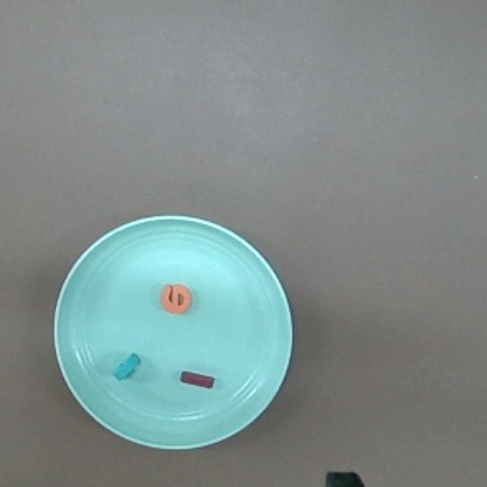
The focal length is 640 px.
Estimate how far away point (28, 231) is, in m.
0.550
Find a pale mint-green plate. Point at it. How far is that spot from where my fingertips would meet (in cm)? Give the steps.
Where the fingertips would meet: pixel (138, 486), depth ≈ 16.4 cm
Pale mint-green plate: pixel (233, 335), depth ≈ 54.3 cm
Forward = object depth − fingertip depth = 54.3 − 16.4 = 37.9 cm
Right of the fingertips ≈ 5.7 cm
Down from the fingertips ≈ 1.5 cm
Distance = √(forward² + right² + down²) = √(37.9² + 5.7² + 1.5²) = 38.4 cm
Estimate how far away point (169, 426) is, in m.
0.547
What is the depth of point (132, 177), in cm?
53.9
